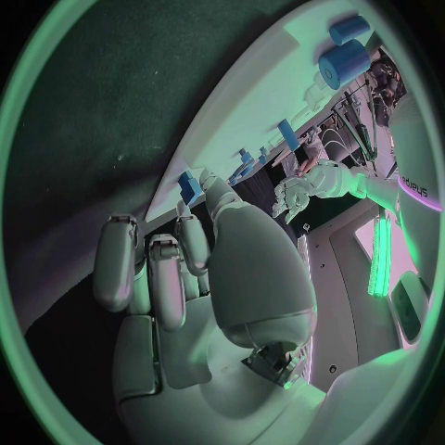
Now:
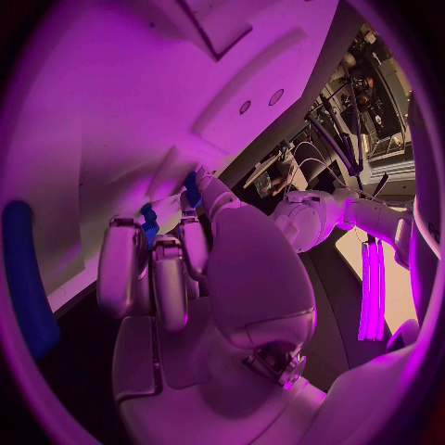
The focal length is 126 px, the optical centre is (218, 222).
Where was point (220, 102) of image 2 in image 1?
[302, 112]
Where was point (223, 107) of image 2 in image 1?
[302, 114]
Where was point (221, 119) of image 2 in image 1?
[300, 117]
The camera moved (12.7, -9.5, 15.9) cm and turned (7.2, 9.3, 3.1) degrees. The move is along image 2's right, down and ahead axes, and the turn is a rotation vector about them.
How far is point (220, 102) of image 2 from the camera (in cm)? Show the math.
Match in image 1: (302, 112)
Lens distortion: too large to triangulate
Depth ≈ 7.2 cm
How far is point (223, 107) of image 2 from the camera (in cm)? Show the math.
Match in image 1: (302, 114)
Lens distortion: too large to triangulate
Depth ≈ 7.4 cm
